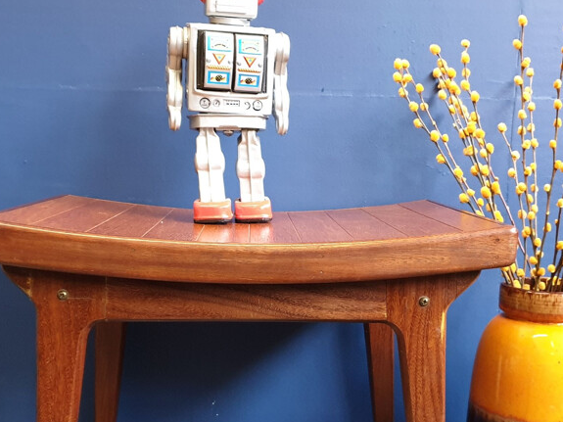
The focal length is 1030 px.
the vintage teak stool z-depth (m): 1.01
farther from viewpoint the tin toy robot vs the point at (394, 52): point at (394, 52)
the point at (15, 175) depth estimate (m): 1.31
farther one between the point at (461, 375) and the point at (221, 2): point at (461, 375)
